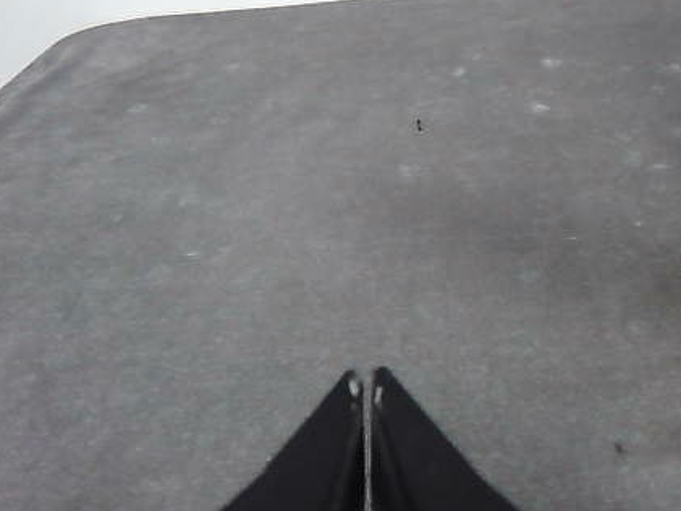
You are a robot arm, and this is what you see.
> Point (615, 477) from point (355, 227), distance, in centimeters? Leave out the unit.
18.1
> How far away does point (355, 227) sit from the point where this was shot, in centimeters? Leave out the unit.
37.5
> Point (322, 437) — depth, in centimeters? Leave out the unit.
9.8
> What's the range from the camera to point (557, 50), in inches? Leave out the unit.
20.4
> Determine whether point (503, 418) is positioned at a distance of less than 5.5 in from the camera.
No.
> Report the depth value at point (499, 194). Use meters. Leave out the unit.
0.379
